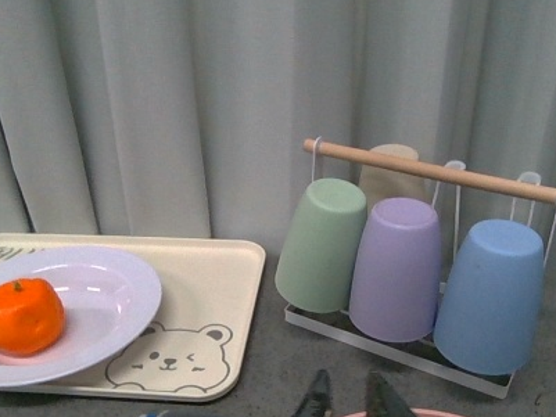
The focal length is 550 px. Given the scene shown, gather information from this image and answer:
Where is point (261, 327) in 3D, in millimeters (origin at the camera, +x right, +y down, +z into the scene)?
(-17, 125, 570)

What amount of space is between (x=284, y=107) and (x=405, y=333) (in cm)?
27.9

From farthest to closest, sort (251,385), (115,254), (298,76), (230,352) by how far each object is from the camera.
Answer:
(115,254), (298,76), (230,352), (251,385)

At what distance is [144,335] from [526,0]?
51.5 centimetres

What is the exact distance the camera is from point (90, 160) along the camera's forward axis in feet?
2.267

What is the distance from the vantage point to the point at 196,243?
2.321ft

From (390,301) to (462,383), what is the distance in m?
0.119

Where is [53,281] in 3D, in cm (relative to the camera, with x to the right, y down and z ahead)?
(-25.3, 8.4, 62.1)

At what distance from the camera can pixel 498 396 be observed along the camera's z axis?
469mm

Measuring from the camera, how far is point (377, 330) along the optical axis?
1.506 feet

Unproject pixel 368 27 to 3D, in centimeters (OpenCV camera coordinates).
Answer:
(9.6, -19.3, 60.6)

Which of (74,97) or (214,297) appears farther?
(74,97)

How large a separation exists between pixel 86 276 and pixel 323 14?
0.381 metres

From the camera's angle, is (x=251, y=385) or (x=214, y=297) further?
(x=214, y=297)

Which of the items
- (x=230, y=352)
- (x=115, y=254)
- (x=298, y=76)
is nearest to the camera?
(x=230, y=352)

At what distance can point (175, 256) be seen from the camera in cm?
69.3

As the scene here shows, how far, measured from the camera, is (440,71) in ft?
1.904

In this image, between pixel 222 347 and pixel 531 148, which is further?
pixel 531 148

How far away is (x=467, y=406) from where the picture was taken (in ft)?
1.520

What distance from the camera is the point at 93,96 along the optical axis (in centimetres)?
64.8

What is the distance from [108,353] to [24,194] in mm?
300

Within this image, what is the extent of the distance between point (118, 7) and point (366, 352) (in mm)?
419

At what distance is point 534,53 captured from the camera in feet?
1.893
